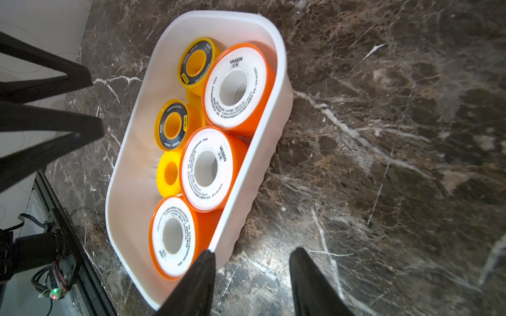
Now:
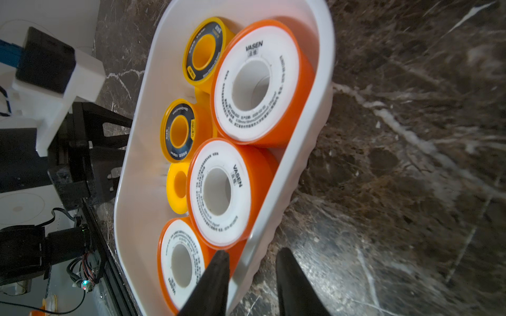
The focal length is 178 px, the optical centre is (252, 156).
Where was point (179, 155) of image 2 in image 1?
[172, 145]
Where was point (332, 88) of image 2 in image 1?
[293, 93]
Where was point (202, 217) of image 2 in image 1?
[192, 191]
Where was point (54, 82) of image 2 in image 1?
moved
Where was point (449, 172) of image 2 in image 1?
[366, 149]
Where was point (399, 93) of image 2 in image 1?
[336, 97]
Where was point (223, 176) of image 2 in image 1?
[211, 157]
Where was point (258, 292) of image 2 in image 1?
[237, 262]
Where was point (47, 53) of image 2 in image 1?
moved
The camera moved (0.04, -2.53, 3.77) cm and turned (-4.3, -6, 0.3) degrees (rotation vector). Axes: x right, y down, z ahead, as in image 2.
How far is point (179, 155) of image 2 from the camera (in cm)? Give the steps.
Match in image 1: (172, 145)
Lens distortion: small
Without the rotation = (172, 145) rotated by (4.3, 6, -0.3) degrees = (193, 133)
Shift in y = 133 - 155 = -22 px
Pixels from centre = 133 - 156 = -23 px
Depth = (focal length * move down - pixels from centre * move ahead) / shift = (178 * (-2.53) - (-23) * 3.77) / (-22) = (-450.34 - (-86.71)) / (-22) = -363.63 / (-22) = 16.5 cm
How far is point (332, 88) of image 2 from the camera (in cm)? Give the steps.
Match in image 1: (293, 93)
Lens distortion: small
Without the rotation = (293, 93) rotated by (4.3, 6, -0.3) degrees = (314, 75)
Shift in x = 314 - 332 = -18 px
Pixels from centre = 314 - 252 = 62 px
Depth = (focal length * move right - pixels from centre * move ahead) / shift = (178 * 0.04 - 62 * 3.77) / (-18) = (7.12 - 233.74) / (-18) = -226.62 / (-18) = 12.6 cm
